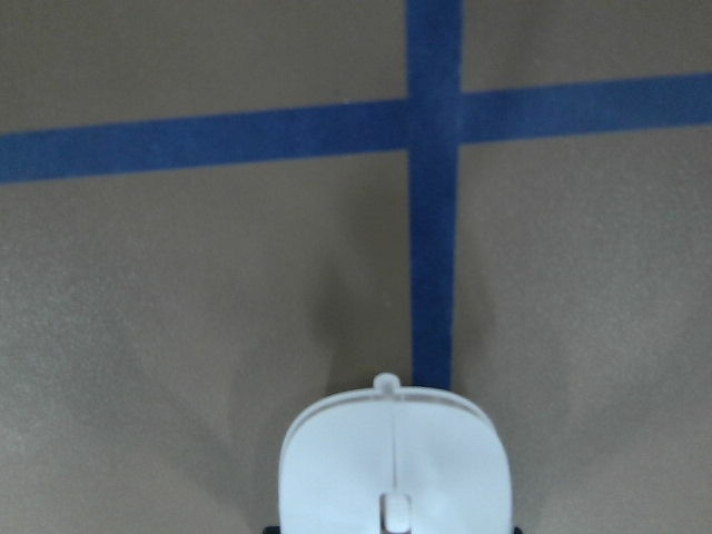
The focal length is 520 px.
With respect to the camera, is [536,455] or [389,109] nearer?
[389,109]

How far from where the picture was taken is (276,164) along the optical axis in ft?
0.343

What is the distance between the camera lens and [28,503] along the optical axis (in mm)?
154

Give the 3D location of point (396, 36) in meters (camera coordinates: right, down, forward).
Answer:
(0.007, -0.042, 0.093)

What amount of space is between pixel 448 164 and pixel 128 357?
9.0cm

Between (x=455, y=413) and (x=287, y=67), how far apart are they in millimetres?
82

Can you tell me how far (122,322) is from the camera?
0.123 m

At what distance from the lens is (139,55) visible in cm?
9.4

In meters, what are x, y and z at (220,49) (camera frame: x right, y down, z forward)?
(-0.025, -0.040, 0.094)

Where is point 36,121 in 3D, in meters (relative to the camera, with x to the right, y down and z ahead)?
(-0.062, -0.028, 0.099)

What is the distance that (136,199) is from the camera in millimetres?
108

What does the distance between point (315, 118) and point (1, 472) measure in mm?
136

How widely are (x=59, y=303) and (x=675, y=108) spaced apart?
0.456ft

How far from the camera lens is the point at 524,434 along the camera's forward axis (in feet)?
0.474

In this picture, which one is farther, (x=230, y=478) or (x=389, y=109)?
(x=230, y=478)

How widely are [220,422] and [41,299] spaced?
5.4cm

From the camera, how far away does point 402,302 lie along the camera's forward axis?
12.2 cm

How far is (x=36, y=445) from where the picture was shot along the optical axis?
0.142 metres

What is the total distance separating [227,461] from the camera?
147 millimetres

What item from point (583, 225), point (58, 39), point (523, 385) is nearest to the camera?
point (58, 39)

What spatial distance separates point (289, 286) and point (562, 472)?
10.1 centimetres

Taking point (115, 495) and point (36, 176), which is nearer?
point (36, 176)

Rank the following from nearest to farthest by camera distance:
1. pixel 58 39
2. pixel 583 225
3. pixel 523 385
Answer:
pixel 58 39, pixel 583 225, pixel 523 385
